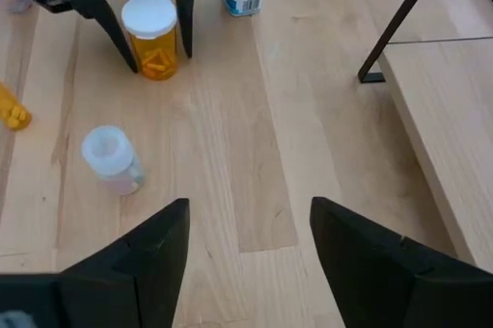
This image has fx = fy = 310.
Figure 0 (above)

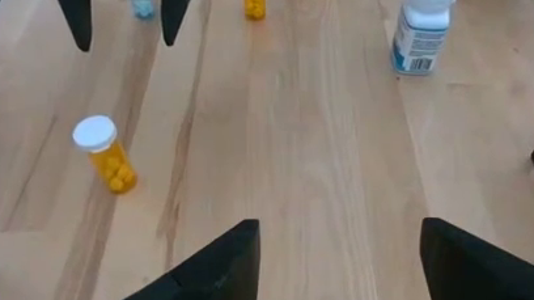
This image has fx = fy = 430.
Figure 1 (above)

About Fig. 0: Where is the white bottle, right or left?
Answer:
Left
